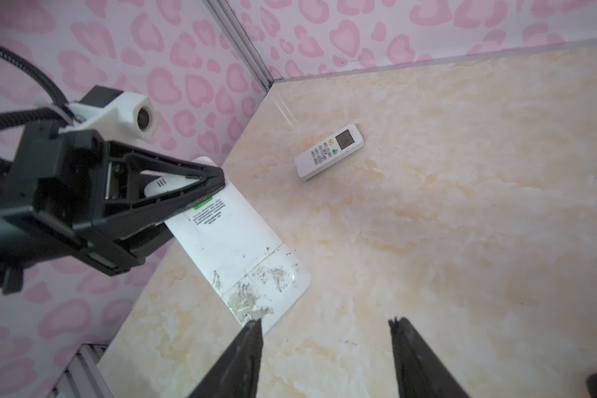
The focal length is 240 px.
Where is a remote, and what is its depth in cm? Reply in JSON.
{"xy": [343, 142], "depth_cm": 43.0}
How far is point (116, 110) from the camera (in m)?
0.202
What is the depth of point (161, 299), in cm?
45.1
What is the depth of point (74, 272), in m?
0.457
